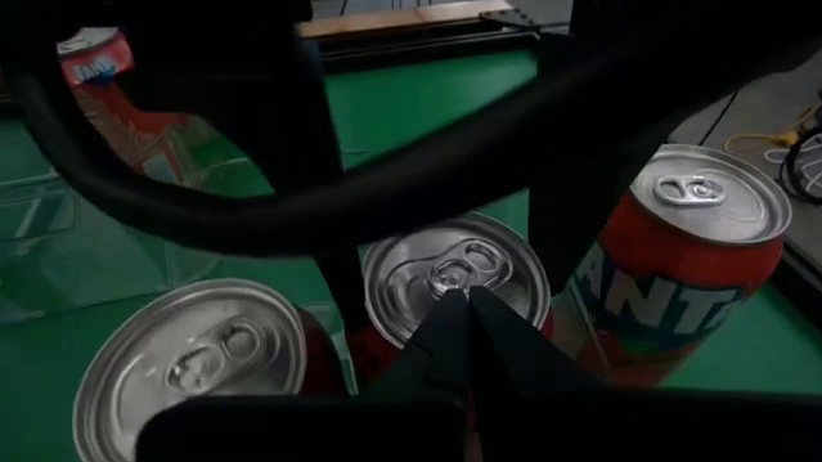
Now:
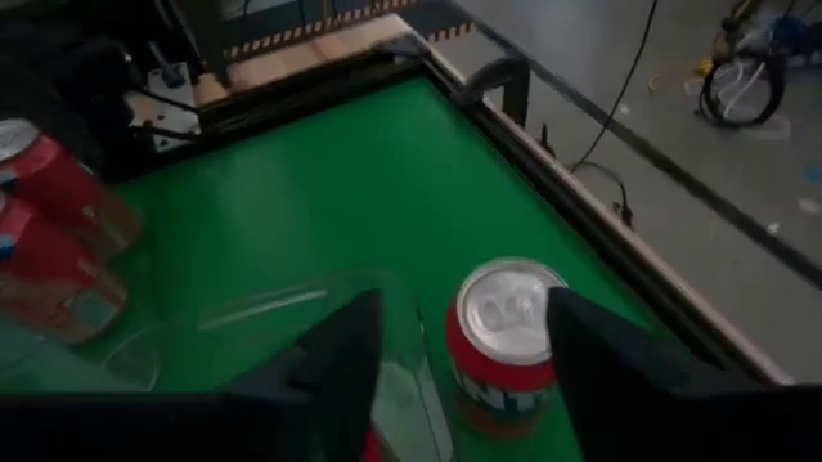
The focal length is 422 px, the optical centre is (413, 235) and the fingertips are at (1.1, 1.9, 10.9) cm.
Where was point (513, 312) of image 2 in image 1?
[703, 193]
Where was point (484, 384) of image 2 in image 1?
[650, 279]
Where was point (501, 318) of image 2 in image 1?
[684, 196]
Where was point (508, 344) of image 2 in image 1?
[701, 221]
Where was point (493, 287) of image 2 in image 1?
[676, 170]
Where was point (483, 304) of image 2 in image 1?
[659, 181]
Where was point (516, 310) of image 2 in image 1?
[706, 192]
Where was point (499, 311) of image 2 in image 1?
[682, 190]
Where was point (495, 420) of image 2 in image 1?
[629, 355]
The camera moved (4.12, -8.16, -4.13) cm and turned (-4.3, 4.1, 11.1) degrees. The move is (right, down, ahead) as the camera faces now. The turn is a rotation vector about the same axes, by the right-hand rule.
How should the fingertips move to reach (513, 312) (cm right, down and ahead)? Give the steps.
Match in image 1: (703, 193)
Lens distortion: small
With the camera's turn undone = (703, 193) rotated by (4.3, -4.1, -11.1) degrees = (649, 113)
Shift in y = 113 − 312 = -199 px
Pixels from centre = 113 − 235 = -122 px
Depth = (focal length × move down − pixels from centre × move ahead) / shift = (422 × (-8.16) − (-122) × (-4.13)) / (-199) = (-3443.52 − 503.86) / (-199) = -3947.38 / (-199) = 19.8 cm
Right of the camera = (x − centre x) × depth / focal length = (513 − 413) × 19.8 / 422 = 4.7 cm
Down from the camera = (y − centre y) × depth / focal length = (312 − 235) × 19.8 / 422 = 3.6 cm
Offset = (right, down, depth) − fingertips = (4.7, 3.6, 19.8) − (1.1, 1.9, 10.9) = (3.6, 1.7, 8.9) cm
If I closed now, would that point be between the fingertips? no
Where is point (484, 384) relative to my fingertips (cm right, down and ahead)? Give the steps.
Match in image 1: (650, 279)
Lens distortion: small
With the camera's turn undone = (650, 279) rotated by (4.3, -4.1, -11.1) degrees = (613, 205)
Shift in y = 205 − 384 = -179 px
Pixels from centre = 205 − 235 = -30 px
Depth = (focal length × move down − pixels from centre × move ahead) / shift = (422 × (-8.16) − (-30) × (-4.13)) / (-179) = (-3443.52 − 123.9) / (-179) = -3567.42 / (-179) = 19.9 cm
Right of the camera = (x − centre x) × depth / focal length = (484 − 413) × 19.9 / 422 = 3.3 cm
Down from the camera = (y − centre y) × depth / focal length = (384 − 235) × 19.9 / 422 = 7.0 cm
Offset = (right, down, depth) − fingertips = (3.3, 7.0, 19.9) − (1.1, 1.9, 10.9) = (2.2, 5.1, 9.0) cm
If I closed now, would that point be between the fingertips? no
